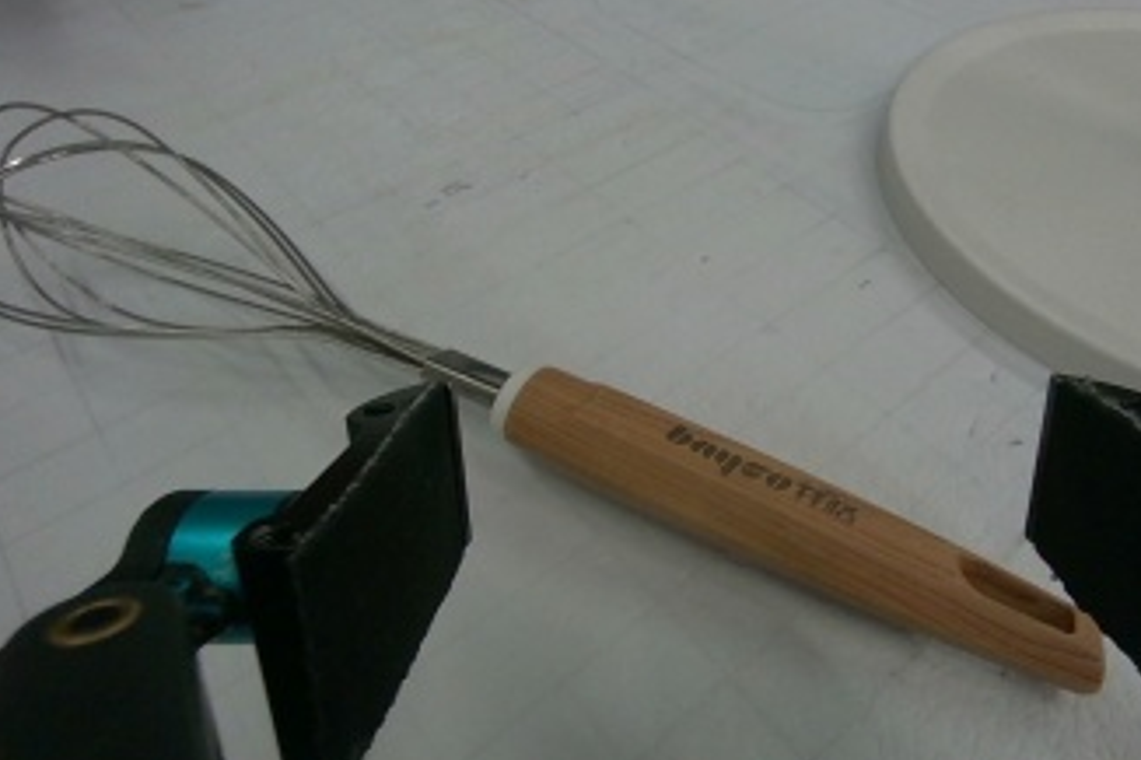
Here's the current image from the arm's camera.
the wooden handle len = 5 inches
the whisk at x=708, y=485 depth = 6 inches
